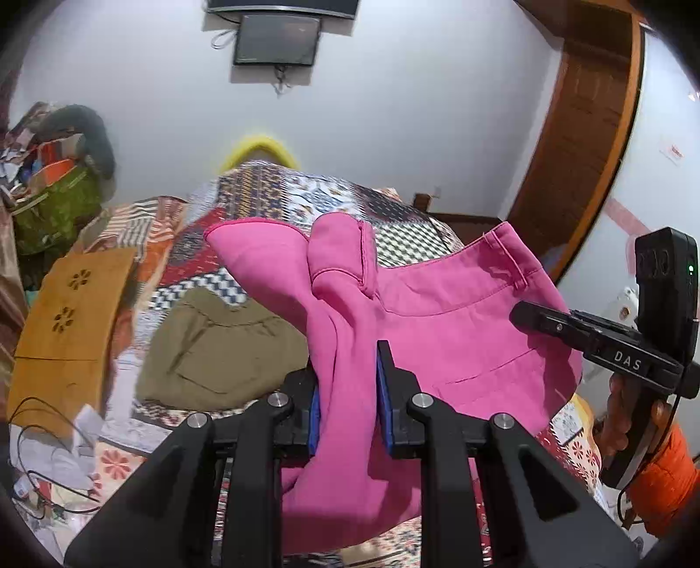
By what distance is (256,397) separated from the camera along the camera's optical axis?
29.4 cm

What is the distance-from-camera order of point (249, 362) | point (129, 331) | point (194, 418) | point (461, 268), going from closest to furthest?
point (194, 418)
point (461, 268)
point (249, 362)
point (129, 331)

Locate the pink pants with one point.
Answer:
[438, 315]

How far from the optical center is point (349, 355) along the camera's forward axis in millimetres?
105

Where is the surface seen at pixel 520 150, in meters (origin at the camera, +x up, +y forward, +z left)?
(1.136, 1.784, -1.457)

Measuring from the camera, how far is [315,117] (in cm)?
125.2

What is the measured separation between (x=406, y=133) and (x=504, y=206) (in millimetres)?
1304

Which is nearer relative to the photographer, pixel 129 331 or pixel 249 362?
pixel 249 362

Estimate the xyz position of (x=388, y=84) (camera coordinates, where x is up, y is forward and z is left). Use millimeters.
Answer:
(1115, 1218, -210)

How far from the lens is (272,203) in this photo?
0.615 m

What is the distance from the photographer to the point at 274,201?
0.620m

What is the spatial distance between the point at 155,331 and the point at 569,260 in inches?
65.95

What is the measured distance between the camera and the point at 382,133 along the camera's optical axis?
1.434 m

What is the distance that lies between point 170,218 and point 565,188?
245.1cm

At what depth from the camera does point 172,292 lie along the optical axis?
44.3 centimetres

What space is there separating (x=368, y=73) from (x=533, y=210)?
5.567ft

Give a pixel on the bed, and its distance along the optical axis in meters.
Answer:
[263,201], 0.610 meters

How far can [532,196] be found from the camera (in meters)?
1.834

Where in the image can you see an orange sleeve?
[665,481]

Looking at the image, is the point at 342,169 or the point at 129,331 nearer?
the point at 129,331

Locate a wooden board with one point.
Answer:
(70, 323)
